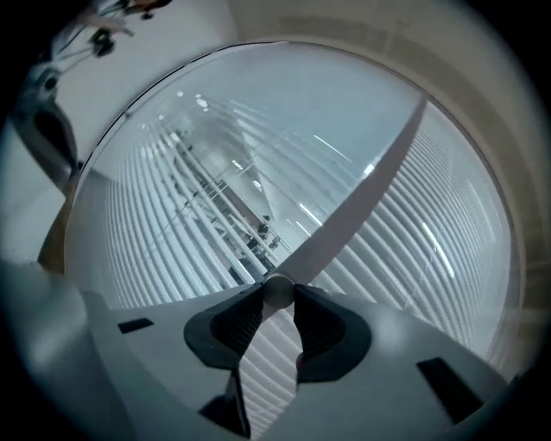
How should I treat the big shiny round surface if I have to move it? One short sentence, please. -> Move it slowly and avoid knocking or scraping it, since its glossy surface could get scratched.
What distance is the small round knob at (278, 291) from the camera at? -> 4.0 in.
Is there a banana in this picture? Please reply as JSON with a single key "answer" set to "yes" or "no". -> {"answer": "no"}
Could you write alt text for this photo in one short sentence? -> A gripper's dark jaws close on a small round piece in front of a large, shiny round surface with pale stripes.
